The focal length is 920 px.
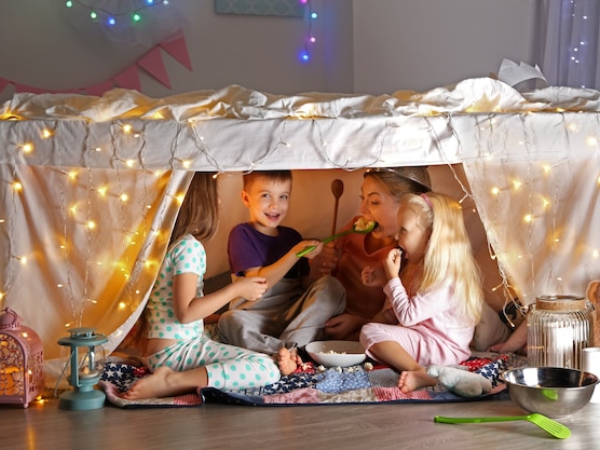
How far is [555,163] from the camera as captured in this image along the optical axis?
8.72 feet

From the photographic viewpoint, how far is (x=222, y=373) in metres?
2.39

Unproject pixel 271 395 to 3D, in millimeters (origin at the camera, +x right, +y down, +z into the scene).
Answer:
(-74, 442, 2374)

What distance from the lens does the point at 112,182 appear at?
2584mm

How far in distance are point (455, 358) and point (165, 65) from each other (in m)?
2.57

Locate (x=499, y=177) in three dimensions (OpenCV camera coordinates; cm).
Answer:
(58, -14, 264)

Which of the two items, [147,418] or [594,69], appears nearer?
[147,418]

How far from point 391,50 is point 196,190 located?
6.03ft

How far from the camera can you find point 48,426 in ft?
7.22

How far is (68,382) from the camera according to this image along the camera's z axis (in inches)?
97.9

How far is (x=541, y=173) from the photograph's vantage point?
2.66 meters

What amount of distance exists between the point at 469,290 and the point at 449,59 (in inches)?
62.0

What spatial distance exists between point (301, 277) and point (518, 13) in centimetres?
141

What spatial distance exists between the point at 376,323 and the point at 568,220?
64 cm

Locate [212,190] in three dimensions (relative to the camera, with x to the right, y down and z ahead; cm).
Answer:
(-26, -10, 271)

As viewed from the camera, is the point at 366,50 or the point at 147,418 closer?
the point at 147,418

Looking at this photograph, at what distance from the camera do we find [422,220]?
265 centimetres

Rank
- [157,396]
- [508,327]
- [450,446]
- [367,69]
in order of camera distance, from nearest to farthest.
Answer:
[450,446], [157,396], [508,327], [367,69]

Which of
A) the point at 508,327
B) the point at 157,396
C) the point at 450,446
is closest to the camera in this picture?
the point at 450,446

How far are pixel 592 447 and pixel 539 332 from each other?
1.74 ft

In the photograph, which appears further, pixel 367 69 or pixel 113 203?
pixel 367 69

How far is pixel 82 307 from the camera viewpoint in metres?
2.59

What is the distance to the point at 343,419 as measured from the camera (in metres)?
2.20
